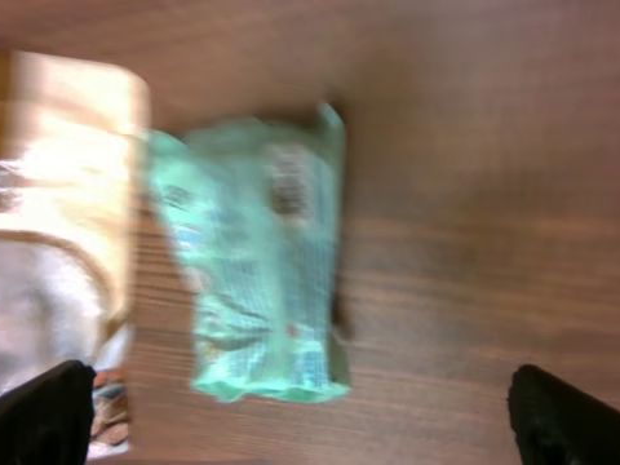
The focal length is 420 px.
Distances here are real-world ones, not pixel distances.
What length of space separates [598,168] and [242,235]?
14.4 cm

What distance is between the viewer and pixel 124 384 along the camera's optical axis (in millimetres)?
246

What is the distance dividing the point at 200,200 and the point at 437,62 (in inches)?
4.23

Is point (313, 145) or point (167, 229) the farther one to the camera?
point (167, 229)

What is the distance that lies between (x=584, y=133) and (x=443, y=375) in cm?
12.8

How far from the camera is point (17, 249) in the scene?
0.614 feet

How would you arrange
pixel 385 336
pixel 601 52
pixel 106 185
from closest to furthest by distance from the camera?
pixel 601 52, pixel 106 185, pixel 385 336

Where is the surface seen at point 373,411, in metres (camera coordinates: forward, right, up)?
(0.229, 0.035, -0.098)

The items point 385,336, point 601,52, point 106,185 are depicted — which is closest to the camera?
point 601,52

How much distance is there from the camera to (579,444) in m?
0.07

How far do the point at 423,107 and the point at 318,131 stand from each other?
0.04m

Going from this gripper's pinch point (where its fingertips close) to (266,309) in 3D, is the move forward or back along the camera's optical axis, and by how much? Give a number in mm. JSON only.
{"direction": "forward", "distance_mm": 89}

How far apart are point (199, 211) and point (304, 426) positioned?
0.474 ft

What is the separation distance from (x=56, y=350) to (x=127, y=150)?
11.2cm

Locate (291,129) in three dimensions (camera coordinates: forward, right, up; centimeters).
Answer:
(17.5, -0.8, 4.3)

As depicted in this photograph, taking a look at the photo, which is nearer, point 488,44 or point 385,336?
point 488,44

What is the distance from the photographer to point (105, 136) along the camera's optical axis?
177 mm

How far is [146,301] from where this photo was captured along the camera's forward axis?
223 millimetres

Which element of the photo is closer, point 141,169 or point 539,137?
point 539,137

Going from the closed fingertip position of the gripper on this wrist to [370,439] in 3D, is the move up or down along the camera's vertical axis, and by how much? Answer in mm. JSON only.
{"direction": "down", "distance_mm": 83}

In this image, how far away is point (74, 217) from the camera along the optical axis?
0.19m

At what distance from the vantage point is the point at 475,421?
0.22 m

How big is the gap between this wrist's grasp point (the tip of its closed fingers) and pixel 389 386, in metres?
0.14

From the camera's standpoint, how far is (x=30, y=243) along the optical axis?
18.5cm

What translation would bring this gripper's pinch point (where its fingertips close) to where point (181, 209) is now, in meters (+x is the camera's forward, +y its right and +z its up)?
(0.081, -0.054, 0.044)

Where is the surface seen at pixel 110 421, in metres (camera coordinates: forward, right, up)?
(0.246, -0.118, -0.112)

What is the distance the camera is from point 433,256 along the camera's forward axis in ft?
0.62
